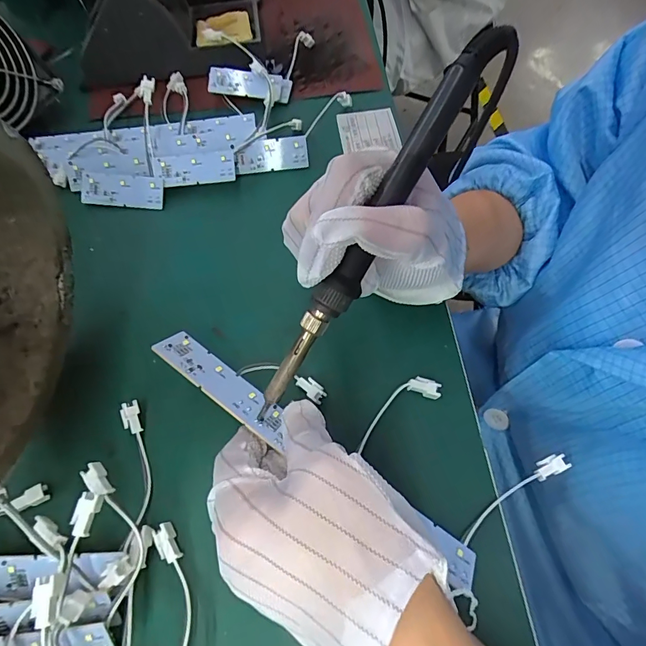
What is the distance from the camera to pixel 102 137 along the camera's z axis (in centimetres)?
35.0

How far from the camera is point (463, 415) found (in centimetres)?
24.3

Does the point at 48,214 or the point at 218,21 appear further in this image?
the point at 218,21

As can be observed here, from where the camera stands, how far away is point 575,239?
253mm

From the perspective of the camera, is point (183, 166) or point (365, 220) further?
point (183, 166)

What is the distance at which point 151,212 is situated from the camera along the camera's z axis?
334 mm

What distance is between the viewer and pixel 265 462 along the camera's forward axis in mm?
213

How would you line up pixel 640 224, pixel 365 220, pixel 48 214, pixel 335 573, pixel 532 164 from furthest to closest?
pixel 532 164
pixel 48 214
pixel 640 224
pixel 365 220
pixel 335 573

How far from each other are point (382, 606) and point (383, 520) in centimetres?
2.6

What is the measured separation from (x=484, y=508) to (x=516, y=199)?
20.5 centimetres

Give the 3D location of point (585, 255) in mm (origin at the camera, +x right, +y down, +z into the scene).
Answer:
(154, -40, 241)

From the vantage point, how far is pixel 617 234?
210 mm

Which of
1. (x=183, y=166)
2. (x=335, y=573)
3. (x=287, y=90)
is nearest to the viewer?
(x=335, y=573)

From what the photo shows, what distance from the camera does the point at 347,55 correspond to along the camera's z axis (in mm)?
417

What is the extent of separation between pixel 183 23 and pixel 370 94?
0.629ft

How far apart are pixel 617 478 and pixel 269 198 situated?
305 millimetres

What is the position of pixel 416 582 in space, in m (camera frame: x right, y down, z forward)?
(0.030, 0.084, 0.133)

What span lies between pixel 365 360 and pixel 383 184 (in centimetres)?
11.6

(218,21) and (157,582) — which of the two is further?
(218,21)

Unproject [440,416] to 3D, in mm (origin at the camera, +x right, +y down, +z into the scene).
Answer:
(70, 56, 244)

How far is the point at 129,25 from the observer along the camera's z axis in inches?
14.52

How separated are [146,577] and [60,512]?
2.56 inches

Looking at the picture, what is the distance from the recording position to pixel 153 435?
252mm
